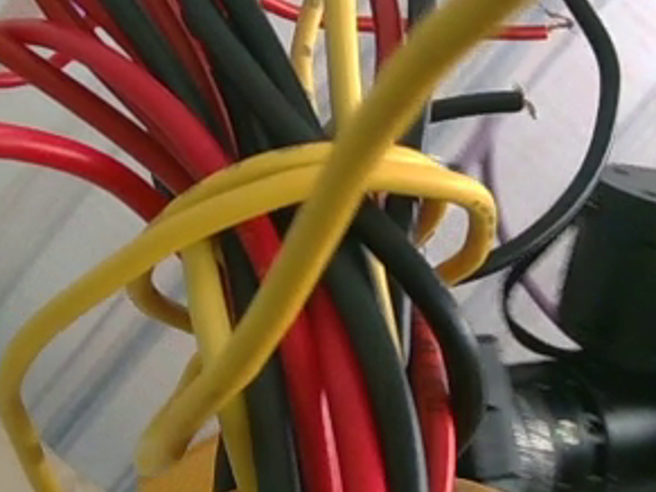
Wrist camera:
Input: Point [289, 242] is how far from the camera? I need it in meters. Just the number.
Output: 0.066
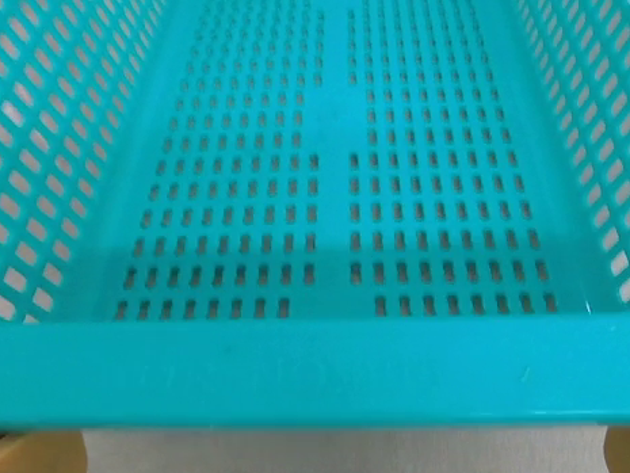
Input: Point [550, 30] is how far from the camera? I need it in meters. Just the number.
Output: 0.251
